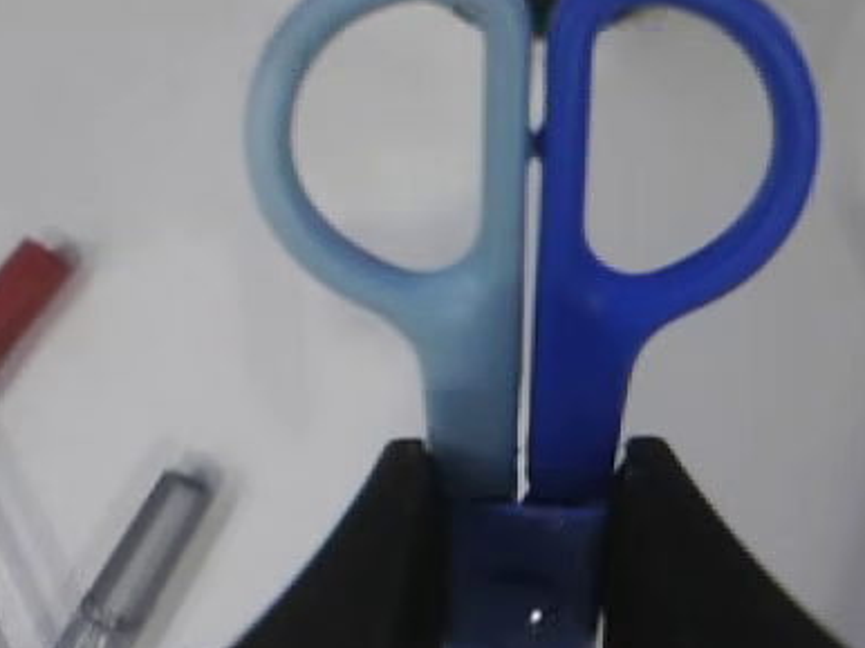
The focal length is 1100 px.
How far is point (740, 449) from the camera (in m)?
0.248
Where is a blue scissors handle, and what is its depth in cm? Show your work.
Location: (597, 315)
Edge pixels: (541, 228), (782, 239)
Apparent span = sqrt((782 - 541)^2 + (239 - 228)^2) = 241 px
True span: about 2.3 cm
Distance from the camera = focal length * true span / apparent span = 1100 * 2.3 / 241 = 10.5 cm
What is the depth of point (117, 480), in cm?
25.7
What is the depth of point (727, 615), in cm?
8.2
